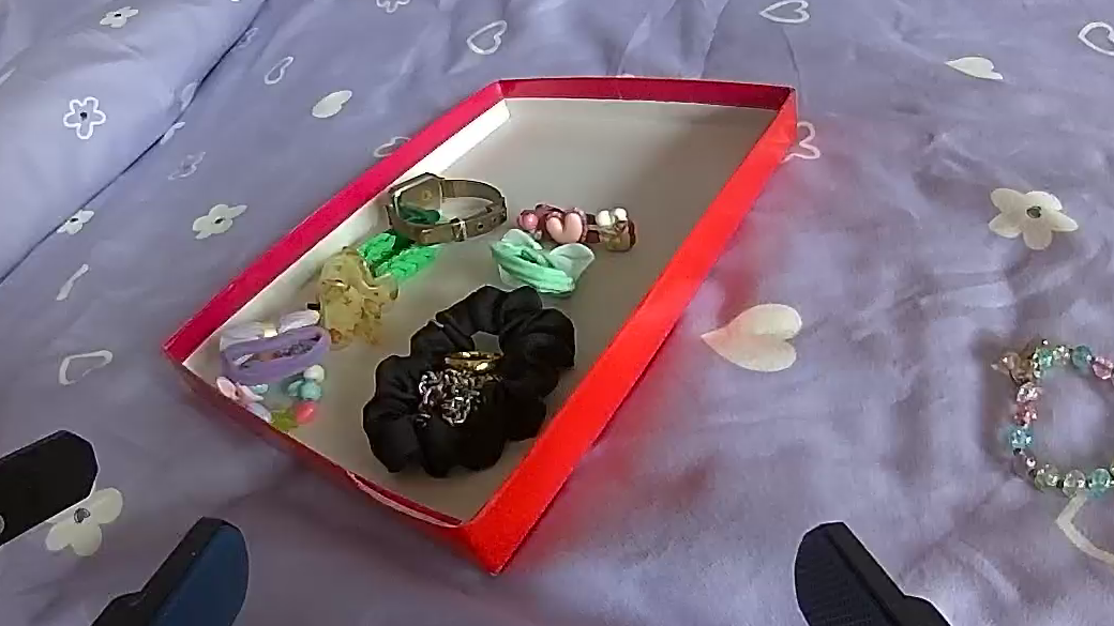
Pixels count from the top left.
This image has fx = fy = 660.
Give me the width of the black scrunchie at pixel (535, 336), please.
approximately 3.3 in
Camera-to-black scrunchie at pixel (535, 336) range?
approximately 9.2 in
